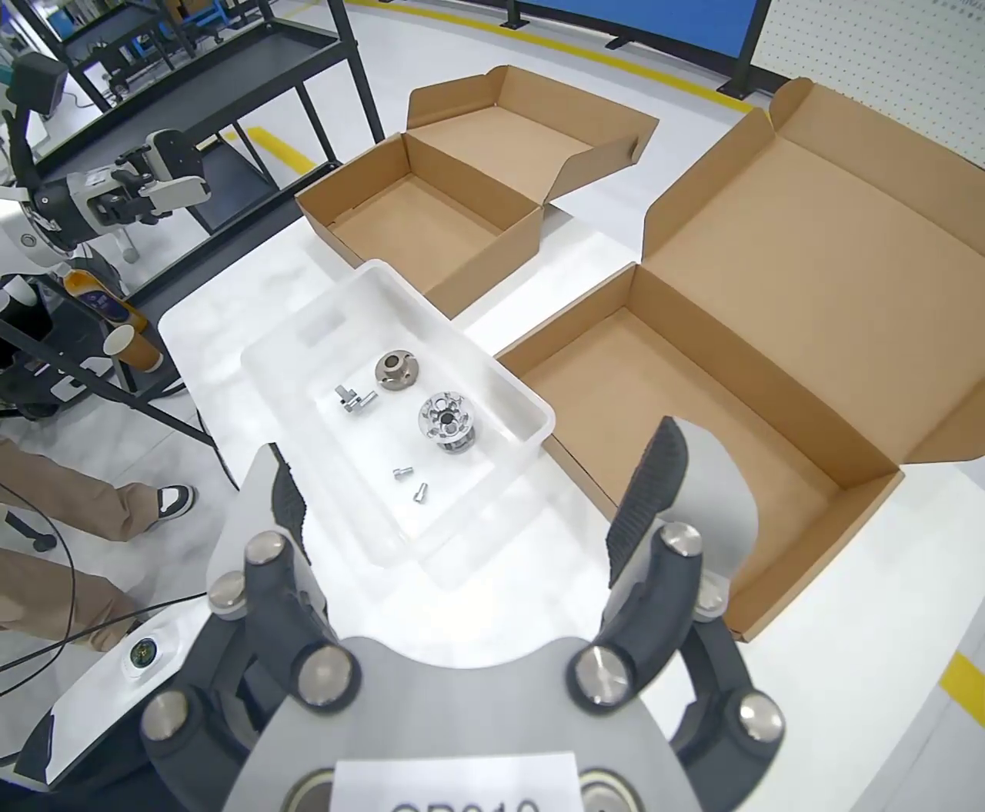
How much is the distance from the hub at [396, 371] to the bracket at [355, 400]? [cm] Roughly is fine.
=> 6 centimeters.
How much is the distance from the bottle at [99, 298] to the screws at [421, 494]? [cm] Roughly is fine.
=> 80 centimeters.
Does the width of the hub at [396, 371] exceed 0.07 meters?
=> Nope.
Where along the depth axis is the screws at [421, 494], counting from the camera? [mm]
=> 399 millimeters.
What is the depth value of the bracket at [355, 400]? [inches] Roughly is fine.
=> 18 inches.
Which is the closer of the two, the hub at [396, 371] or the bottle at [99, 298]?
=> The hub.
